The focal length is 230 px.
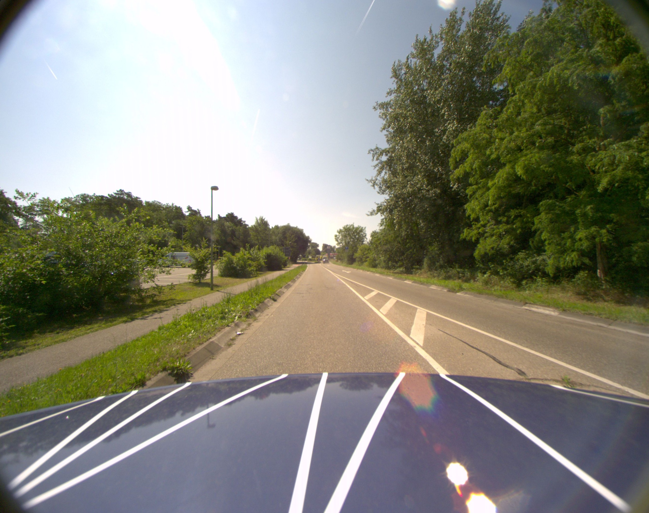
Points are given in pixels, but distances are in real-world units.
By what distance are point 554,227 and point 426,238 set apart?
451 inches

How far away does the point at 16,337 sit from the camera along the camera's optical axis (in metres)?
6.01

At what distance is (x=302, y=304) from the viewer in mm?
8355

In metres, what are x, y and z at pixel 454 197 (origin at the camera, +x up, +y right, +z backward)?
(5.35, 11.15, -19.80)

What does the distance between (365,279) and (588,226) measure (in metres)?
11.5

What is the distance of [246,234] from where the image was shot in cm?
6810

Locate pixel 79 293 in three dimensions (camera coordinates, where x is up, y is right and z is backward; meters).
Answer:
(-1.13, -8.17, -7.55)

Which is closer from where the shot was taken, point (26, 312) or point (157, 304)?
point (26, 312)

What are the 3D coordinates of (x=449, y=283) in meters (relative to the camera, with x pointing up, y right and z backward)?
(-1.46, 7.41, -13.70)

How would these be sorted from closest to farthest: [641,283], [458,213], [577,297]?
[577,297]
[641,283]
[458,213]

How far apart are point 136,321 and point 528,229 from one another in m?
17.5

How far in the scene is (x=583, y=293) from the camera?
7746mm

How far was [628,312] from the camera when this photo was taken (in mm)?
6184

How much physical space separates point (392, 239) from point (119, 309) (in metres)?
20.7

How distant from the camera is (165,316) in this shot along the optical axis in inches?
305

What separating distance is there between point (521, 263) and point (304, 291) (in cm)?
1218

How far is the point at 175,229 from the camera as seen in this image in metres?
73.7

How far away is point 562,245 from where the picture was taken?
7636 mm

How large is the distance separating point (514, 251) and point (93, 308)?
73.5 ft

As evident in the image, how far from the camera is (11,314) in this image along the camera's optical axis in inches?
220

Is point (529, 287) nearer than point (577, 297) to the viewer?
No

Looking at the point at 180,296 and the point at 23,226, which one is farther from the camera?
the point at 23,226

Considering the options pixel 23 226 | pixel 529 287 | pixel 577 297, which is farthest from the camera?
pixel 23 226
